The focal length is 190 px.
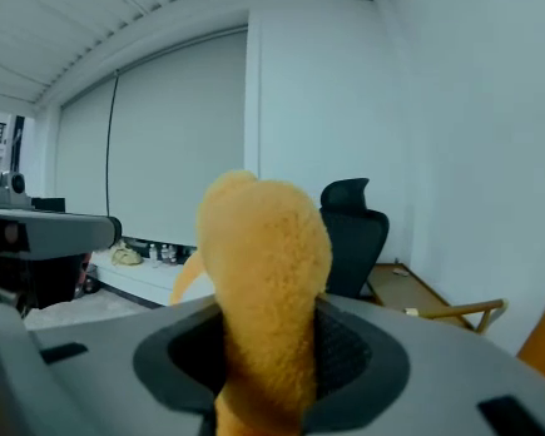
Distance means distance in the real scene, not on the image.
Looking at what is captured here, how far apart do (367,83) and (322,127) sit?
418 mm

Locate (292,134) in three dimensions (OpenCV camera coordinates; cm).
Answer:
(12.2, -50.1, 107.2)

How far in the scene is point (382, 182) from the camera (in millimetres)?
989

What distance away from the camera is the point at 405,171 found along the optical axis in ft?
3.103

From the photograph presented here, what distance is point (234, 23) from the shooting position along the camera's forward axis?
44.81 inches

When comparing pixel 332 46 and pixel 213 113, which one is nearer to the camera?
pixel 332 46

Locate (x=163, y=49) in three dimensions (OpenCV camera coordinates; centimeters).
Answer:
(-111.5, -167.7, 132.1)

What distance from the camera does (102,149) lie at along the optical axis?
164.5cm

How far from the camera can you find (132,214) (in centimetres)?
163.0

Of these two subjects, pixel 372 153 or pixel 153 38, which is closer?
pixel 372 153

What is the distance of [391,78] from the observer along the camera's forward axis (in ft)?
2.899

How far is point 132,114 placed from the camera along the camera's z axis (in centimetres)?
149.8

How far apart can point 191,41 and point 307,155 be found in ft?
5.312

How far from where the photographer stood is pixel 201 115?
1.355 meters

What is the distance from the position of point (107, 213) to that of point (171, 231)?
0.985 metres

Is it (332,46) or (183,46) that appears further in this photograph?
(183,46)

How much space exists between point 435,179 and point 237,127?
130.8 centimetres
